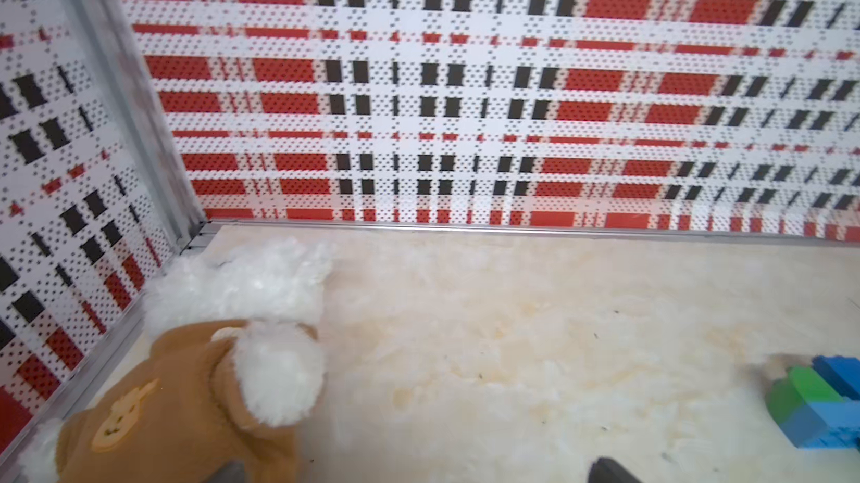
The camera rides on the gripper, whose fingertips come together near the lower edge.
Input: Give the depth of the plush at 215,393 relative to the camera. I need it in cm. A rough figure will do. Digits only.
Output: 17
Input: How far across, left or right, is the plush at 215,393 from the jaws (cm)? A rough figure will do. Digits only. Count right as positive.
Output: -9
Input: Determine how far the end effector tips are from the green fork at 806,386. I need it in cm. A rough figure will do. Digits only.
Output: 35
